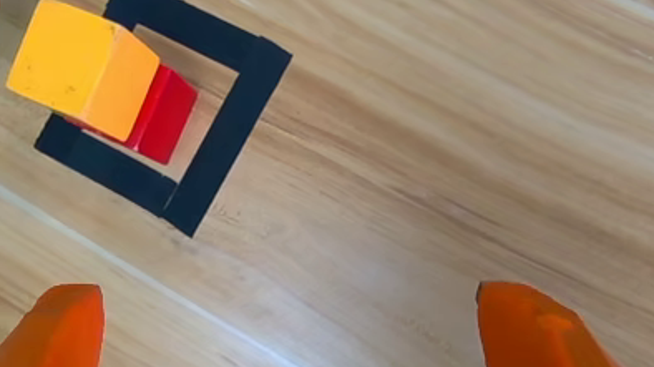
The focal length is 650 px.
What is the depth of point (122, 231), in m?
0.333
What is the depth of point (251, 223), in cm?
31.9
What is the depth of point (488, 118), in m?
0.296
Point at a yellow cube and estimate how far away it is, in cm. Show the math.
Location: (83, 65)
Opposite edges: (24, 39), (146, 95)
Size in the image = sqrt((146 - 24)**2 + (95 - 39)**2) = 134 px
Real size ~ 5.3 cm
Depth = focal length * real size / size in the image = 650 * 5.3 / 134 = 25.7 cm
